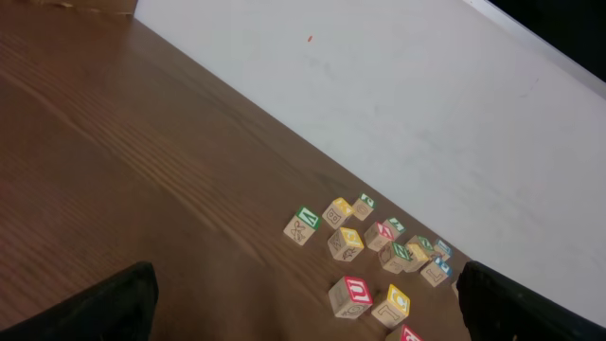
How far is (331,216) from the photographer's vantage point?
1.445 feet

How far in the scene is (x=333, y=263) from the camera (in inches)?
15.09

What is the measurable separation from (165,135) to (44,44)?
0.677 feet

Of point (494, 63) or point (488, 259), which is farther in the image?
point (488, 259)

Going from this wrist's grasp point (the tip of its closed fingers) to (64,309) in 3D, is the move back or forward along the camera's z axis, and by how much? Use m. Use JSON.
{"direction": "back", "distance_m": 0.031}

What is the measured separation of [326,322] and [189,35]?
59.6cm

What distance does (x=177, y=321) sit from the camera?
23.3cm

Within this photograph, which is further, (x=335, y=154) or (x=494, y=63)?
(x=335, y=154)

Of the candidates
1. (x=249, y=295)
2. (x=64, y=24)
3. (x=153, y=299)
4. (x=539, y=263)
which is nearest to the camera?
(x=153, y=299)

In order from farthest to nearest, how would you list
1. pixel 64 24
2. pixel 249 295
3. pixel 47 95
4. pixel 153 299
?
pixel 64 24 > pixel 47 95 > pixel 249 295 > pixel 153 299

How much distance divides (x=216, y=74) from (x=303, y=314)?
20.24 inches

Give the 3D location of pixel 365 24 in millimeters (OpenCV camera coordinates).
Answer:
(103, -253, 528)

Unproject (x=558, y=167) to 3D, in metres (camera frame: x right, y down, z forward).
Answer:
(0.435, -0.006, 0.523)

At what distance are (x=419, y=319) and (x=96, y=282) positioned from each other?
358mm

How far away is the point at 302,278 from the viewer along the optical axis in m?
0.336

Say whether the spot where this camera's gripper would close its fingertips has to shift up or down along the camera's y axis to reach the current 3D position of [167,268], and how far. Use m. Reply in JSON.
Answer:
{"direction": "down", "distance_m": 0.050}

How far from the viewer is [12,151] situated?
26.7cm

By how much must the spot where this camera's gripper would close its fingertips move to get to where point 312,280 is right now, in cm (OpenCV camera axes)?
(0.9, 8.8, 24.6)

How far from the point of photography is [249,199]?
0.393 metres

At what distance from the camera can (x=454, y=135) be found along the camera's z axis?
21.61 inches

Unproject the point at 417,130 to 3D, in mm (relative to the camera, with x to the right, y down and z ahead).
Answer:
(205, -74, 563)

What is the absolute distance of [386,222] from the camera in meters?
0.484

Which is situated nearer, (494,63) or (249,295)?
(249,295)

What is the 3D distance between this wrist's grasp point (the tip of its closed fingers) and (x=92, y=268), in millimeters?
212

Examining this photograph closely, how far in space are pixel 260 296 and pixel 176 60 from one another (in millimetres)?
499

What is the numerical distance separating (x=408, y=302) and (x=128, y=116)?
1.340 ft

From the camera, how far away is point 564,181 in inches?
20.82
